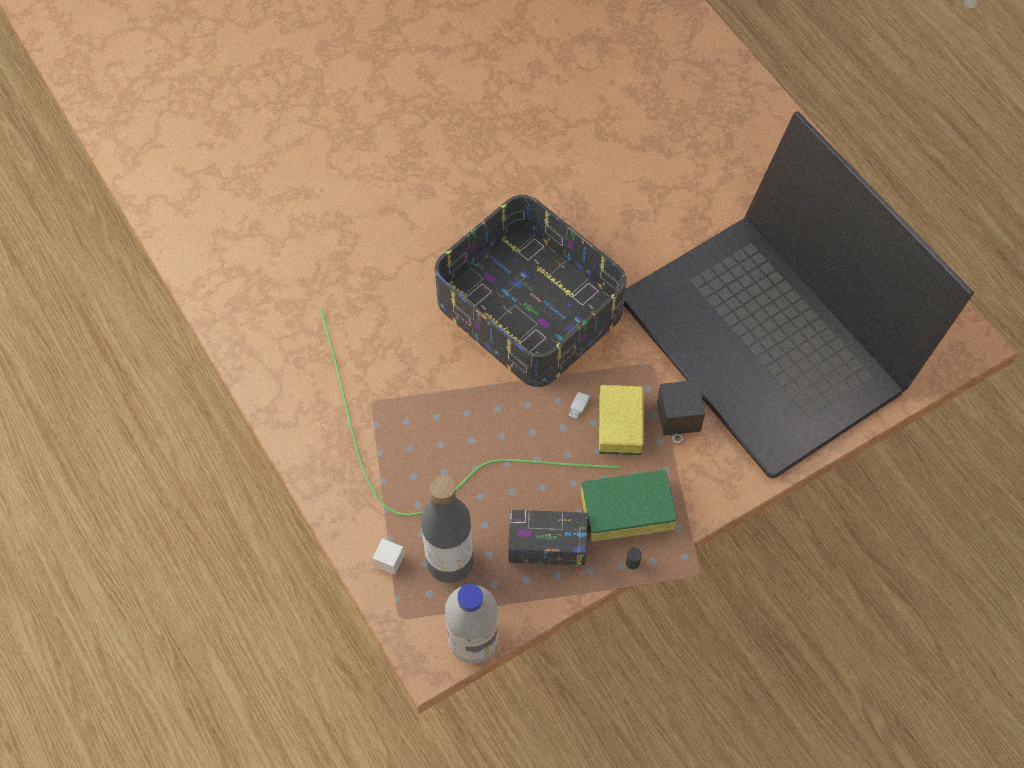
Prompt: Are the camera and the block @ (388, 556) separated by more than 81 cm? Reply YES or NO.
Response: YES

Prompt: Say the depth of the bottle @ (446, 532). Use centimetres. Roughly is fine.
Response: ~181 cm

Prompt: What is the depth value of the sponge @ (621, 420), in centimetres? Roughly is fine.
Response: ~202 cm

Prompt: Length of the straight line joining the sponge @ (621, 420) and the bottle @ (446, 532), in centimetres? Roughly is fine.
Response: ~33 cm

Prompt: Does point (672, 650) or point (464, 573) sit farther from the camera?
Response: Point (672, 650)

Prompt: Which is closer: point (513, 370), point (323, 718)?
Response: Point (513, 370)

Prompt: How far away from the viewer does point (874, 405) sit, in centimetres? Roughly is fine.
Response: ~205 cm

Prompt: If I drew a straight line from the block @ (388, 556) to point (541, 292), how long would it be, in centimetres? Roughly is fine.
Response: ~45 cm

